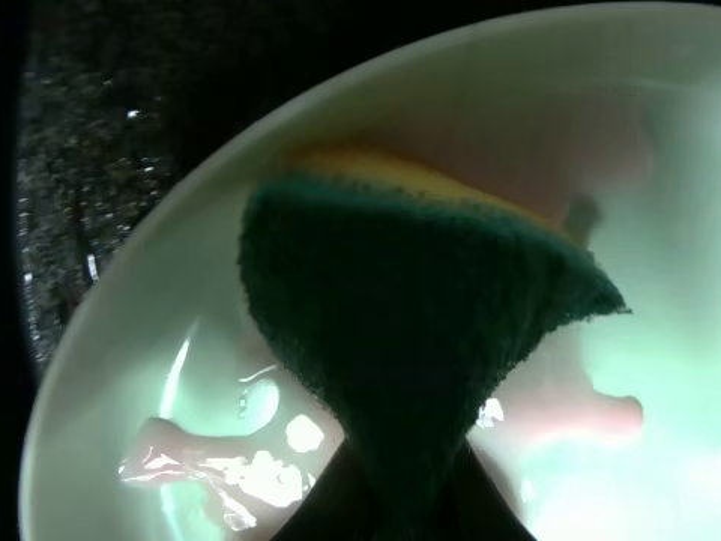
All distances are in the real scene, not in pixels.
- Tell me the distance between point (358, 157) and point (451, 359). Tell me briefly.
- About 3.4 cm apart.
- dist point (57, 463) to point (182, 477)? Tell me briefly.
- It's about 2.3 cm.
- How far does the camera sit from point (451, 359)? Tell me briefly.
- 7.0 cm.
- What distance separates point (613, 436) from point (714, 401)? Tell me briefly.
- Somewhere around 2.4 cm.
